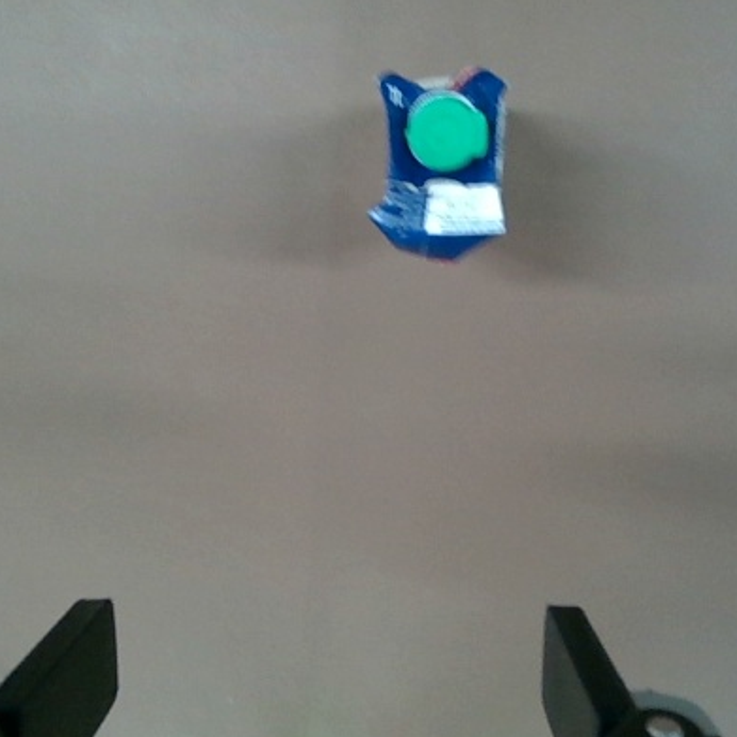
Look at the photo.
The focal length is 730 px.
left or right the green cap - Right
